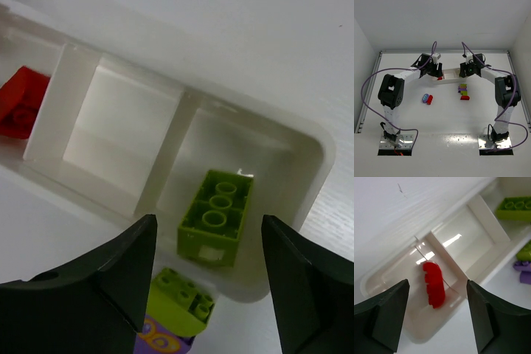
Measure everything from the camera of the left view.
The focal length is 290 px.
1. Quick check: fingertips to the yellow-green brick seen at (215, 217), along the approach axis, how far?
0.008 metres
